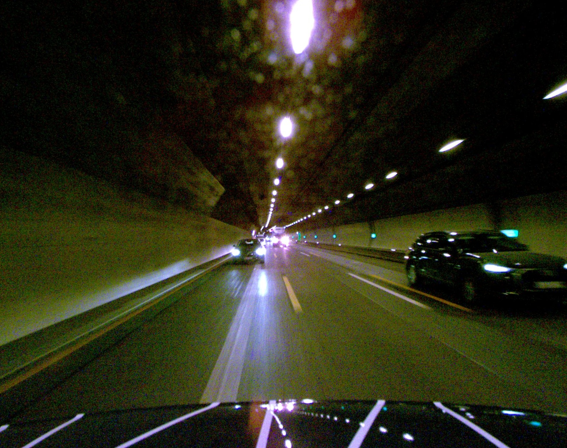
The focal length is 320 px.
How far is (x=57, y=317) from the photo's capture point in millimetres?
5661

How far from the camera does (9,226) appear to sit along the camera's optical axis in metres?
5.05

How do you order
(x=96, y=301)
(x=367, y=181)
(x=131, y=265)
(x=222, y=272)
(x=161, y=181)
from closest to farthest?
1. (x=96, y=301)
2. (x=131, y=265)
3. (x=161, y=181)
4. (x=222, y=272)
5. (x=367, y=181)

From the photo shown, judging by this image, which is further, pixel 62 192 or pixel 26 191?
pixel 62 192

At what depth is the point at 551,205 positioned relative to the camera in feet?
44.3

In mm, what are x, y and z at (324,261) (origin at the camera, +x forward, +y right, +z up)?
(19737, 2486, -2311)

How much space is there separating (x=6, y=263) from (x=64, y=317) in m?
1.46

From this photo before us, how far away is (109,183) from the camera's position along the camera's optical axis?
7959mm

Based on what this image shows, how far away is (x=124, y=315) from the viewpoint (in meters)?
6.66

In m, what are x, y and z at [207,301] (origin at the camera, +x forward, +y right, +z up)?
(8.36, -2.02, -2.07)

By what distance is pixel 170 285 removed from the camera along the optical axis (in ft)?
35.6

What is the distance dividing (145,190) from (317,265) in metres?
10.1

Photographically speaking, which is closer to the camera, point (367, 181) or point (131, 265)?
point (131, 265)

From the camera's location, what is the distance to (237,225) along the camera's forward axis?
40771 millimetres

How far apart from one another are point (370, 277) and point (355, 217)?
3033cm

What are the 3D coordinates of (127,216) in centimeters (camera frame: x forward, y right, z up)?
(936, -460, 20)

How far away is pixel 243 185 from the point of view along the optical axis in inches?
833

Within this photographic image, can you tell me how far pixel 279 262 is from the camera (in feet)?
65.6

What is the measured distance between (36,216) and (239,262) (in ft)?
42.9

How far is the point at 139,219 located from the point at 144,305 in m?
3.46

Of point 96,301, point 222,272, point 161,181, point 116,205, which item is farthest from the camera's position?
point 222,272

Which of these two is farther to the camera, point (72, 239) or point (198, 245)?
point (198, 245)

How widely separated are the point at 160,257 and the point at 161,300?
3.56m
